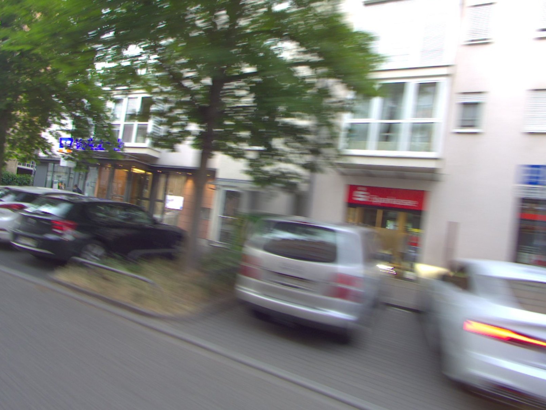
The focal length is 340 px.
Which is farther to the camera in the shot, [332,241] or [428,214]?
[428,214]

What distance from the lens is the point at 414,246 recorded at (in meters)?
11.5

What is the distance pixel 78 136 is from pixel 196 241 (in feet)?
19.5

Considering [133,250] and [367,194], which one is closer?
[133,250]

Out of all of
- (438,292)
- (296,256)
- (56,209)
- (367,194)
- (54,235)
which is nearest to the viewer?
(296,256)

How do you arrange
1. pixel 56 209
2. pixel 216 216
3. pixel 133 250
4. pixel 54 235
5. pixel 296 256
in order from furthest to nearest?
pixel 216 216
pixel 133 250
pixel 56 209
pixel 54 235
pixel 296 256

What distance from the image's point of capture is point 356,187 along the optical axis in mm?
12203

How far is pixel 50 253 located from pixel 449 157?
11.2 metres

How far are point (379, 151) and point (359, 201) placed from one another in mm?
1822

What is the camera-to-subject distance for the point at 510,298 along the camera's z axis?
353cm

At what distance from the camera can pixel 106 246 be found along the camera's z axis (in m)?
6.93

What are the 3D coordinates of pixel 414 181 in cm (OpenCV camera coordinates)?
(469, -73, 1148)

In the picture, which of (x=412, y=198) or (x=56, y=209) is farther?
(x=412, y=198)

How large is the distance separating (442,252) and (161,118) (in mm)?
9241

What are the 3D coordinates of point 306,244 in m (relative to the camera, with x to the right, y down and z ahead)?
(0.60, 0.68, 6.10)

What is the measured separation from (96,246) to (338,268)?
489 centimetres

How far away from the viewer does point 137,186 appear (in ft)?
54.7

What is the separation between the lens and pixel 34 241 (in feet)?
19.9

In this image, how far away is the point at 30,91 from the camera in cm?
853

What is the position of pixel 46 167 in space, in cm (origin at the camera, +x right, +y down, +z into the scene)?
(-1377, -219, 1986)

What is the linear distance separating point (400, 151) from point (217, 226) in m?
7.24

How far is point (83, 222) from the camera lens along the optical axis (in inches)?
250

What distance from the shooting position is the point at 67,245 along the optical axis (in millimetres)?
6097
